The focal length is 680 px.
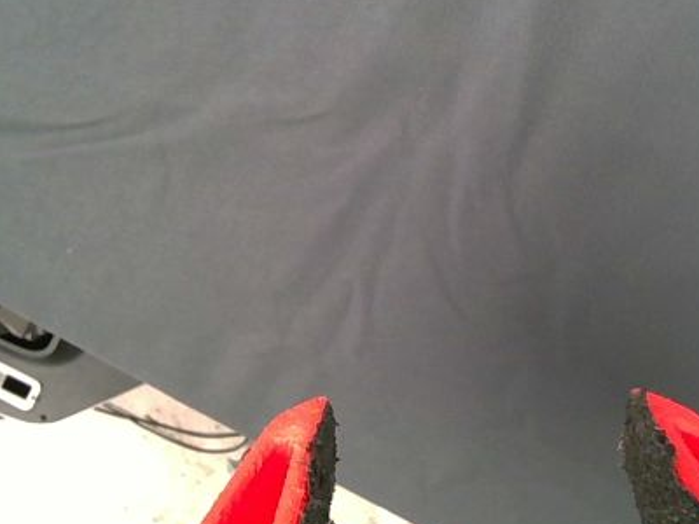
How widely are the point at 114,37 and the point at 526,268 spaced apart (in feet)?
0.539

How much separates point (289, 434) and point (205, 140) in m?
0.175

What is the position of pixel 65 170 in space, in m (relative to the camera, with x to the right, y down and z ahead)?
(-0.102, -0.033, 0.253)

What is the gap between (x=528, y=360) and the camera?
0.261m

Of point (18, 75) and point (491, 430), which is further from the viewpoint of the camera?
point (491, 430)

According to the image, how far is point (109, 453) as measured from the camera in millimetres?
1415

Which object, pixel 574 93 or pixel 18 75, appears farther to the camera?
pixel 18 75

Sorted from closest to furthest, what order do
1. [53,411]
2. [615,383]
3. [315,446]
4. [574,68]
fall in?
[315,446]
[574,68]
[615,383]
[53,411]

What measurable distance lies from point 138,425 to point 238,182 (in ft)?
4.071

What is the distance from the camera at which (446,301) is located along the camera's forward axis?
0.838ft

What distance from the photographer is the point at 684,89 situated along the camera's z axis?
21.5 cm

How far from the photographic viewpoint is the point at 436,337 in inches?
10.31

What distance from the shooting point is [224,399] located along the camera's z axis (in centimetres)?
28.4

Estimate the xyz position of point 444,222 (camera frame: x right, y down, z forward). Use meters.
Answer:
(0.035, -0.014, 0.244)

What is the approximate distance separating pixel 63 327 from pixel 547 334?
191 mm

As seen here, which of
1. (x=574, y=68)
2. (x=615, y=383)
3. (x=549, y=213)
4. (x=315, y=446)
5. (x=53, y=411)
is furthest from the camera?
(x=53, y=411)

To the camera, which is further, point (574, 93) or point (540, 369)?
point (540, 369)

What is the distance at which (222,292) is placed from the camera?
26.5 centimetres

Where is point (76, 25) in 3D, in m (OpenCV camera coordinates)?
(-0.091, -0.079, 0.233)

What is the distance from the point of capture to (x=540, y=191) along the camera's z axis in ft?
0.771

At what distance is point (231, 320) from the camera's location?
0.269 m

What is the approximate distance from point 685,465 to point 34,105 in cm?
23.9

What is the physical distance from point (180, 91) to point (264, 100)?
1.14 inches
